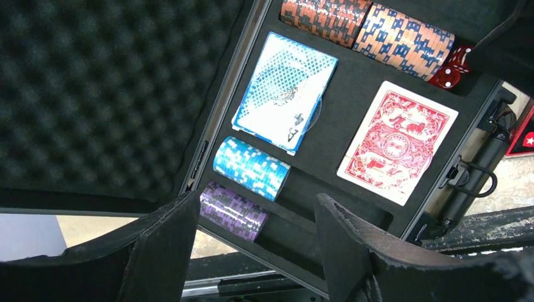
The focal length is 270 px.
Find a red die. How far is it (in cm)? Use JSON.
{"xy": [456, 61], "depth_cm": 22.6}
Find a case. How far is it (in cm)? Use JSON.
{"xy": [123, 92], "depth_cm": 23.5}
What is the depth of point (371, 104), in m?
0.236
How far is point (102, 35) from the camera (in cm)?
21.0
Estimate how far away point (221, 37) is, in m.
0.254
